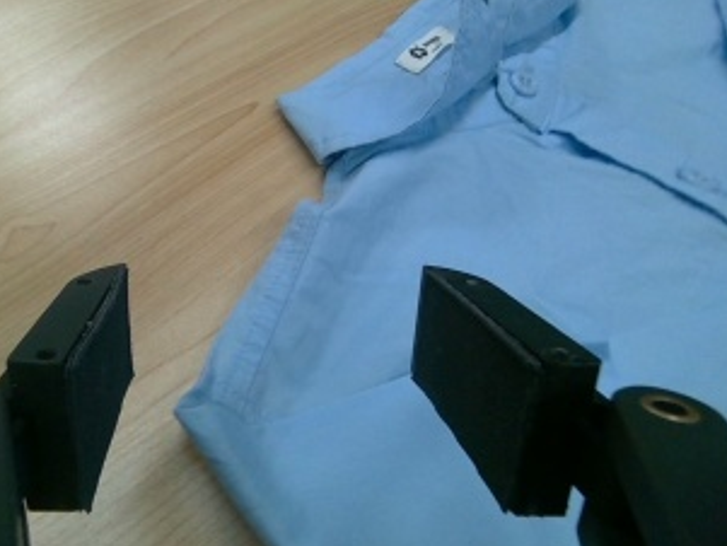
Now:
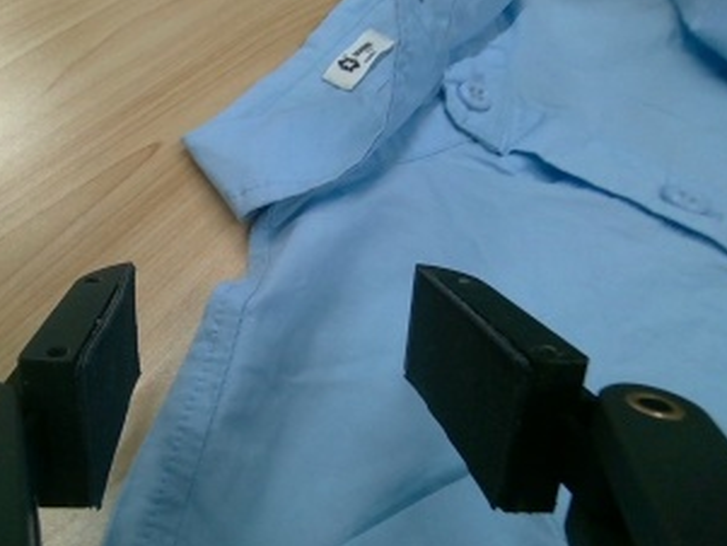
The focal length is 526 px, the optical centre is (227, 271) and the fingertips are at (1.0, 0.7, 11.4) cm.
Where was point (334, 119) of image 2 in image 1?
[402, 93]
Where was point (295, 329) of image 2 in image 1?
[358, 239]
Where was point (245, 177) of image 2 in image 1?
[326, 129]
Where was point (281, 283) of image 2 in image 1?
[351, 203]
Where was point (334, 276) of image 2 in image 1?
[392, 206]
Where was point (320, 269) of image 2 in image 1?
[381, 198]
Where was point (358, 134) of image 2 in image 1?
[421, 104]
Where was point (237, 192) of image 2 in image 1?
[319, 140]
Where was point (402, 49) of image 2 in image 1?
[462, 35]
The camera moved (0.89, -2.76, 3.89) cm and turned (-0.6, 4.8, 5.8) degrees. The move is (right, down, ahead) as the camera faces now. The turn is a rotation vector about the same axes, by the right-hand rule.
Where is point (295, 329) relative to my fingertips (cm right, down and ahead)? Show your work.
Match in image 1: (358, 239)
Lens distortion: small
Corrected for the turn = (358, 239) rotated by (0.6, -4.8, -5.8) degrees = (308, 223)
Shift in y = 223 - 329 = -106 px
Pixels from centre = 223 - 271 = -48 px
Depth = (focal length × move down - pixels from centre × move ahead) / shift = (526 × (-2.76) - (-48) × 3.89) / (-106) = (-1451.76 - (-186.72)) / (-106) = -1265.04 / (-106) = 11.9 cm
Right of the camera = (x - centre x) × depth / focal length = (295 - 227) × 11.9 / 526 = 1.5 cm
Down from the camera = (y - centre y) × depth / focal length = (329 - 271) × 11.9 / 526 = 1.3 cm
Offset = (right, down, depth) - fingertips = (1.5, 1.3, 11.9) - (1.0, 0.7, 11.4) = (0.5, 0.6, 0.5) cm
Between the fingers? yes
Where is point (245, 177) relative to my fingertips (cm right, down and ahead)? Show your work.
Match in image 1: (326, 129)
Lens distortion: small
Corrected for the turn = (326, 129) rotated by (0.6, -4.8, -5.8) degrees = (266, 118)
Shift in y = 118 - 177 = -59 px
Pixels from centre = 118 - 271 = -153 px
Depth = (focal length × move down - pixels from centre × move ahead) / shift = (526 × (-2.76) - (-153) × 3.89) / (-59) = (-1451.76 - (-595.17)) / (-59) = -856.59 / (-59) = 14.5 cm
Right of the camera = (x - centre x) × depth / focal length = (245 - 227) × 14.5 / 526 = 0.5 cm
Down from the camera = (y - centre y) × depth / focal length = (177 - 271) × 14.5 / 526 = -2.6 cm
Offset = (right, down, depth) - fingertips = (0.5, -2.6, 14.5) - (1.0, 0.7, 11.4) = (-0.5, -3.3, 3.1) cm
Between the fingers? no
